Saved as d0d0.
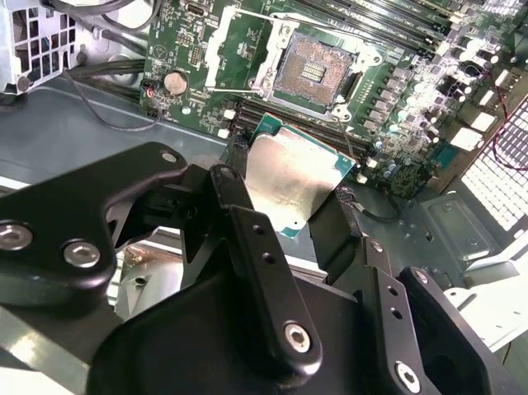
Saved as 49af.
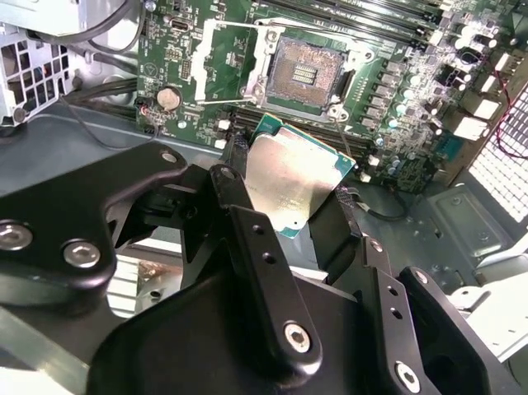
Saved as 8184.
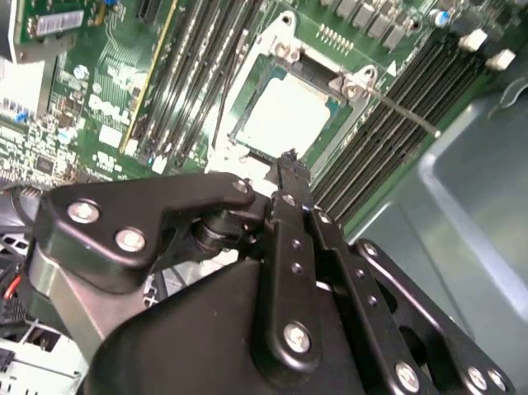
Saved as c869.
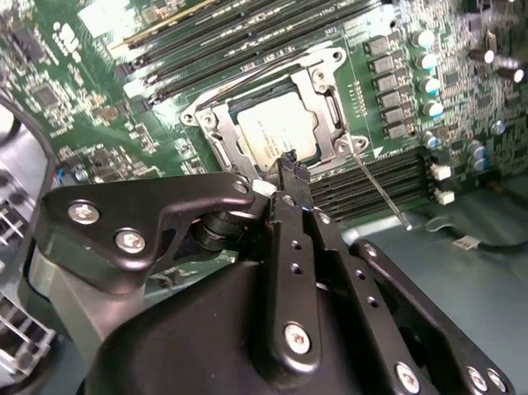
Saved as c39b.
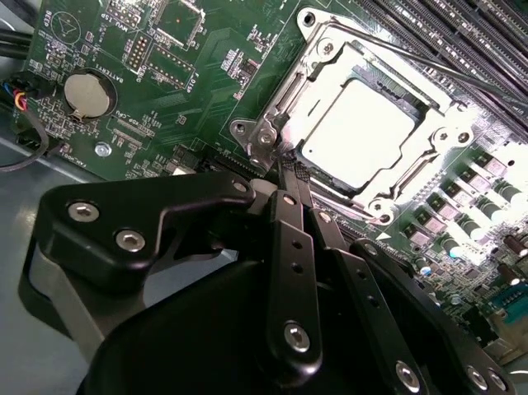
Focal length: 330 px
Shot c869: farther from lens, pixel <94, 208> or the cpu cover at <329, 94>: cpu cover at <329, 94>
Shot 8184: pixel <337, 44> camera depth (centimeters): 18.0
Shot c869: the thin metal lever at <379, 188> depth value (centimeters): 21.8
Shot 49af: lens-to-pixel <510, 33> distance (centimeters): 25.9
